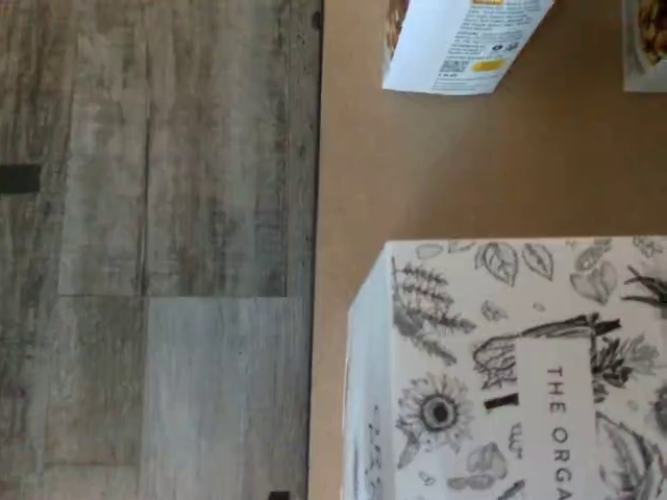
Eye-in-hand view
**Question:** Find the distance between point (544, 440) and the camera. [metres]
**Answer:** 0.122 m, roughly.

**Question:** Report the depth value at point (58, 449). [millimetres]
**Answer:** I'd estimate 360 mm.

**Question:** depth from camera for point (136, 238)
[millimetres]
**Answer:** It's 383 mm away.

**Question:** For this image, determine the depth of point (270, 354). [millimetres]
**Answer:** Depth: 376 mm.

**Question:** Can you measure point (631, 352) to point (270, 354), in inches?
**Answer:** Around 10.7 in.

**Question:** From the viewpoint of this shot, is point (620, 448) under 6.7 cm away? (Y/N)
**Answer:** N

